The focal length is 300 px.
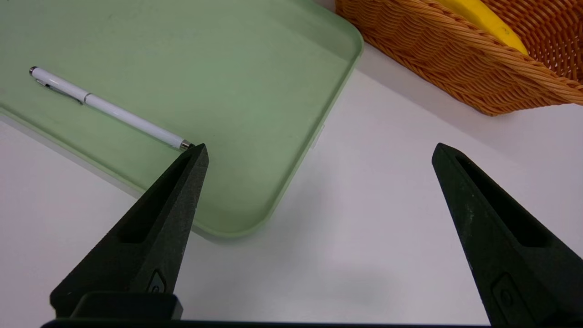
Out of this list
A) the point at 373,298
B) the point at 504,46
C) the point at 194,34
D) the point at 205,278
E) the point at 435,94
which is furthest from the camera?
the point at 435,94

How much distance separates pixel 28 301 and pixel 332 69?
0.983ft

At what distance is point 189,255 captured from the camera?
20.9 centimetres

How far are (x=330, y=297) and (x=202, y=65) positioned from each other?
227mm

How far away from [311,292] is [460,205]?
151 mm

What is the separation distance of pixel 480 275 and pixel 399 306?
166mm

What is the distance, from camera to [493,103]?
310 mm

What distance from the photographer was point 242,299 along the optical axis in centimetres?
20.5

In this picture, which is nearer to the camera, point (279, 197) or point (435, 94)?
point (279, 197)

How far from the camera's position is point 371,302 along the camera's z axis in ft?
0.734

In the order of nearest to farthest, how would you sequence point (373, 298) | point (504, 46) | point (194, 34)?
point (373, 298)
point (504, 46)
point (194, 34)

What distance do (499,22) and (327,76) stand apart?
205 millimetres

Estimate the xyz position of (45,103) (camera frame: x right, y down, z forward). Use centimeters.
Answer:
(-19.2, -4.9, 22.6)

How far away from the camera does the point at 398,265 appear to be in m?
0.240

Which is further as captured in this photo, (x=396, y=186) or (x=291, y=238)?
(x=396, y=186)

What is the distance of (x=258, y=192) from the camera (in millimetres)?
237

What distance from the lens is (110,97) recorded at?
24.0 centimetres

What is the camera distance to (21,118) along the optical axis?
0.715 ft

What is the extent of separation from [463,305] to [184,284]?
0.220 m

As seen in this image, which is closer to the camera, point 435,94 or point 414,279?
point 414,279

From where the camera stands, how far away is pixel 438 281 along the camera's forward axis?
0.797 ft

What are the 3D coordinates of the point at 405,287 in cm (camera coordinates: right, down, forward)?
(8.9, 9.7, 23.5)

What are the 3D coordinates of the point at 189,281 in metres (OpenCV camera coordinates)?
(-0.072, 0.079, 0.202)
